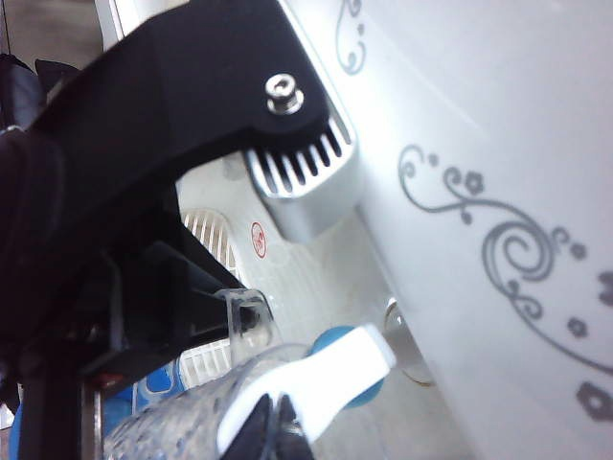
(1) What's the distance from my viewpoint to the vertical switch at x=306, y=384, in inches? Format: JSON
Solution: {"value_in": 4}
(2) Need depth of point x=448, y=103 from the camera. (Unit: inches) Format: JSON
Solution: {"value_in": 3}
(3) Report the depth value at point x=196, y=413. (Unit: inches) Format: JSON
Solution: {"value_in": 6}
